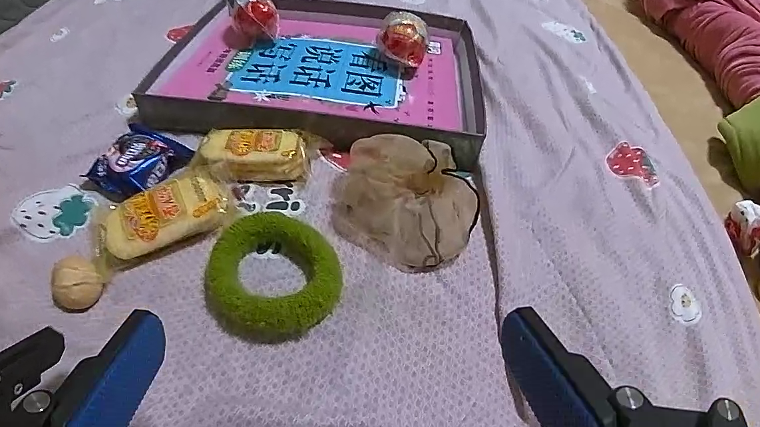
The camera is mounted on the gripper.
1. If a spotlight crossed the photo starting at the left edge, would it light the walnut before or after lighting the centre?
Before.
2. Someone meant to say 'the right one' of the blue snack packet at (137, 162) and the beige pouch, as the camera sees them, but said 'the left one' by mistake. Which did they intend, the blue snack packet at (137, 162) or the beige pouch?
The beige pouch.
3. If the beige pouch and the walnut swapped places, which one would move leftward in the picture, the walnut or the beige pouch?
The beige pouch.
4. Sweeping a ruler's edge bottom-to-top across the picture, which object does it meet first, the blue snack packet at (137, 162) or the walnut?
The walnut.
